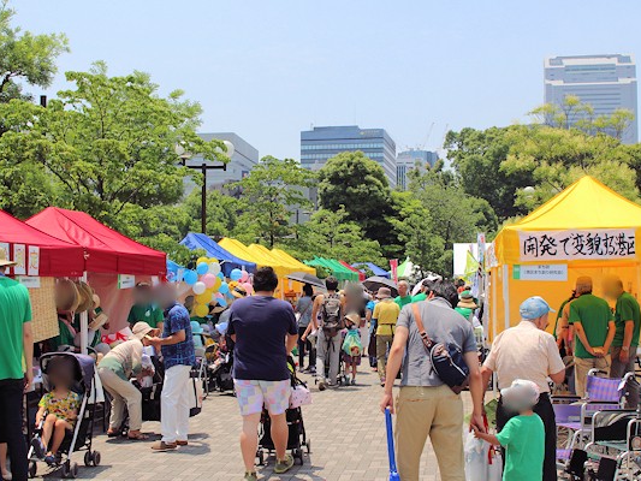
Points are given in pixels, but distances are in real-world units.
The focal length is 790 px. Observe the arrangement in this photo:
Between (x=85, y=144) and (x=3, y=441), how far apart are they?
1102cm

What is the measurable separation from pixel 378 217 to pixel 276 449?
176 feet

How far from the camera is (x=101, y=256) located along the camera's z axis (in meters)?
10.3

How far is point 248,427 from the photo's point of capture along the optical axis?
7.08 m

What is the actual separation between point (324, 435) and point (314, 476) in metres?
2.20

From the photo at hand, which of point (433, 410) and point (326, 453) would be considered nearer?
point (433, 410)

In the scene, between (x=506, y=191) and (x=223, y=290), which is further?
(x=506, y=191)

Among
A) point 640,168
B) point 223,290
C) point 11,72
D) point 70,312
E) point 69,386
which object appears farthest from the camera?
point 640,168

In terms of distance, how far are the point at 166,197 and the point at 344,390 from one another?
1720 centimetres

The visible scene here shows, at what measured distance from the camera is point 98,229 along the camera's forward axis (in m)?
11.6

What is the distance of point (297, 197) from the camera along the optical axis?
1182 inches

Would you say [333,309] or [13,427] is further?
[333,309]

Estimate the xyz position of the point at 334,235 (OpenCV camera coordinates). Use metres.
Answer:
(0.86, -0.32, 47.47)

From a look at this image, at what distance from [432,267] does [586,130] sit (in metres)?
13.9

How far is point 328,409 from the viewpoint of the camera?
467 inches

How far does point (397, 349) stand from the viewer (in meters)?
5.54

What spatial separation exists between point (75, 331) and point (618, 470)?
23.2 ft

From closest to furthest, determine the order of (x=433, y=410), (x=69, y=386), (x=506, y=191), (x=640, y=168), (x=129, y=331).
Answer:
(x=433, y=410)
(x=69, y=386)
(x=129, y=331)
(x=640, y=168)
(x=506, y=191)

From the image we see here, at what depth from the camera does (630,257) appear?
927cm

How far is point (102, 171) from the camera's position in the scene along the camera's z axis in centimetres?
1586

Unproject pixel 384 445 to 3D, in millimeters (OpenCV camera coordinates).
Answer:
(720, 2315, 8967)

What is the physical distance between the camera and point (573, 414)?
763 cm

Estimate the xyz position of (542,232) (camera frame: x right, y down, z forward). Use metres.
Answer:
(2.64, -0.09, 9.41)
